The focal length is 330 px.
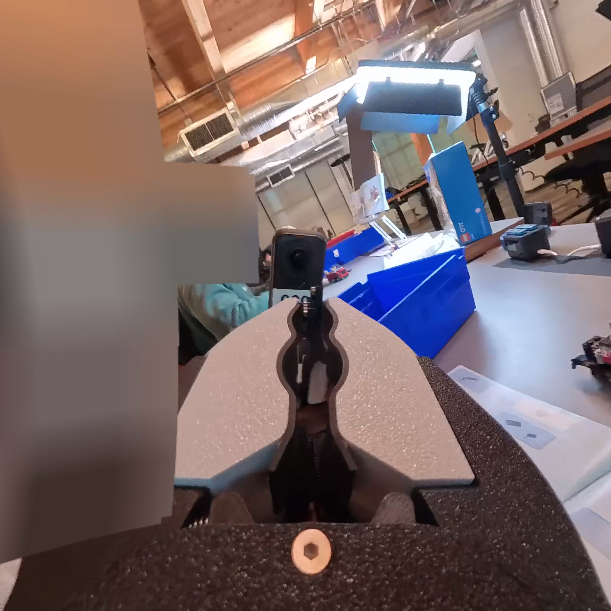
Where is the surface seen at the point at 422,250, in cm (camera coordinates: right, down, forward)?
(31.1, -14.2, 88.1)

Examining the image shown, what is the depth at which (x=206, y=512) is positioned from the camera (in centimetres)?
6.0

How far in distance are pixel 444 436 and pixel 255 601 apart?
4.8cm

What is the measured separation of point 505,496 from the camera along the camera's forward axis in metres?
0.058

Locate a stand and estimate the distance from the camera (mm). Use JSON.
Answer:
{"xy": [504, 156], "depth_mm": 875}

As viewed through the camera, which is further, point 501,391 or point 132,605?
point 501,391

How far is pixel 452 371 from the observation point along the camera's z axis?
397 millimetres

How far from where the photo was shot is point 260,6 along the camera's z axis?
387.3cm

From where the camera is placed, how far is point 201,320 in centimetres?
105.6

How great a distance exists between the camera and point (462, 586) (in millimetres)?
44

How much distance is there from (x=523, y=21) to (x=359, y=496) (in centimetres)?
678.4

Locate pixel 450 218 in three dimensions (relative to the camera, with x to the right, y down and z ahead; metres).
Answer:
(0.350, -0.206, 0.797)

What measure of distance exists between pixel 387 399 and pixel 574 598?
0.146 feet

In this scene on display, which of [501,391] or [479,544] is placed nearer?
[479,544]

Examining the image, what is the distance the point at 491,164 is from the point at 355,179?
5.271ft

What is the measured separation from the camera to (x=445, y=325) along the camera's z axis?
46.6 cm

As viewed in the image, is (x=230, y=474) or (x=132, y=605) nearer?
(x=132, y=605)

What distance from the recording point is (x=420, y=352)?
427mm
